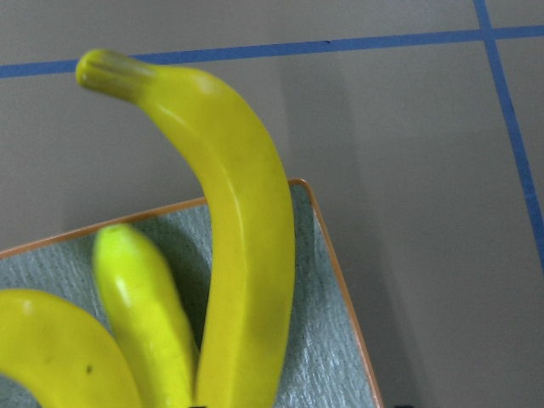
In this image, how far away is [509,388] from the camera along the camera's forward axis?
0.27m

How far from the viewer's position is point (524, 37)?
328mm

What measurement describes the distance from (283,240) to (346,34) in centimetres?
21.2

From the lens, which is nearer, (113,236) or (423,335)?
(113,236)

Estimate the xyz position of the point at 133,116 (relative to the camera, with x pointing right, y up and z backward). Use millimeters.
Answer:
(-103, 66, -291)

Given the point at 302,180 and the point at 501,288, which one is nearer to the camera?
the point at 302,180

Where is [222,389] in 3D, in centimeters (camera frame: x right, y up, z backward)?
(-2.2, -8.3, -17.7)

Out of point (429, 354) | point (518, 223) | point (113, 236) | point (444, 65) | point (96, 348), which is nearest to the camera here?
point (96, 348)

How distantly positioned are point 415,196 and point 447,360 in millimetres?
118

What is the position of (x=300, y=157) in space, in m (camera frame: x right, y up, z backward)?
(0.021, 0.036, -0.294)

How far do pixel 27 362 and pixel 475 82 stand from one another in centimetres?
34.8

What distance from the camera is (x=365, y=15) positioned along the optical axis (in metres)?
0.32

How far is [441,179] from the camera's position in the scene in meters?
0.30

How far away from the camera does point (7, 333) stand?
0.17m

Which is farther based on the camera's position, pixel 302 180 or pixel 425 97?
pixel 425 97

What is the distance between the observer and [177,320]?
0.20m

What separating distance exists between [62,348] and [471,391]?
258 millimetres

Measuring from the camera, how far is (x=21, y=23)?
29.9 centimetres

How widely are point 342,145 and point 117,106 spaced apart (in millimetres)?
170

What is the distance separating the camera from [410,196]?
0.967ft

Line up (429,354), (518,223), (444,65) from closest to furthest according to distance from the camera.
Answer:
(429,354)
(518,223)
(444,65)

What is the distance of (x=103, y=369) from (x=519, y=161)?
0.32 meters

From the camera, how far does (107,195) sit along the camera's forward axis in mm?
279
